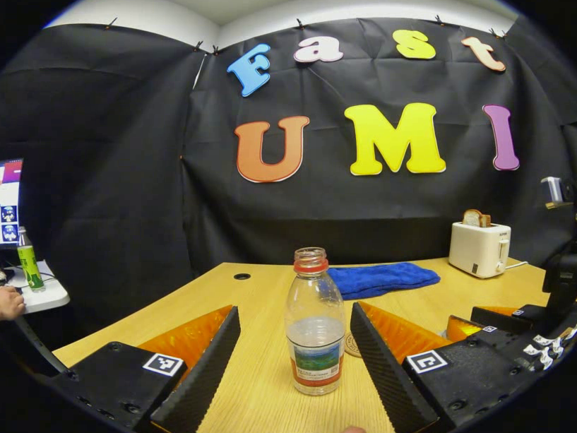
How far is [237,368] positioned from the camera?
250 mm

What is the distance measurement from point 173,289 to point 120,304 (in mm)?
240

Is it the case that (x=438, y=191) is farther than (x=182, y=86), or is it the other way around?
(x=182, y=86)

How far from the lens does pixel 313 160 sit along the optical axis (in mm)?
732

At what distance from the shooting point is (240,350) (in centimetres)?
29.6

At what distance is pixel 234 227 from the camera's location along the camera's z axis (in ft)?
2.684

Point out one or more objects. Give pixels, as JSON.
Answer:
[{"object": "round coaster", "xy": [349, 344]}, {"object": "green bottle", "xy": [30, 268]}, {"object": "uncapped clear water bottle", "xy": [313, 324]}]

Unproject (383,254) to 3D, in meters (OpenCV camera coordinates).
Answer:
(0.314, 0.145, 0.694)

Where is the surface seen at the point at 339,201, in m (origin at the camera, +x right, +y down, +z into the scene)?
(0.162, -0.054, 0.705)

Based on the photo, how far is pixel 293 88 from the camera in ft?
2.507

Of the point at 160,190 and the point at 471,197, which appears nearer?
the point at 471,197

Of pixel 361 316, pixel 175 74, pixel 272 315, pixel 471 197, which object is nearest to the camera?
pixel 361 316

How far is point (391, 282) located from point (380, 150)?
1.522 ft

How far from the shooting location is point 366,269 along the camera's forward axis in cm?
58.1

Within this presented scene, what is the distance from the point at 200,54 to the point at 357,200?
1.149 m

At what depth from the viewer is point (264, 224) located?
30.75 inches

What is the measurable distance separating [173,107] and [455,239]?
3.900ft

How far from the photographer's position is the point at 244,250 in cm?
82.9
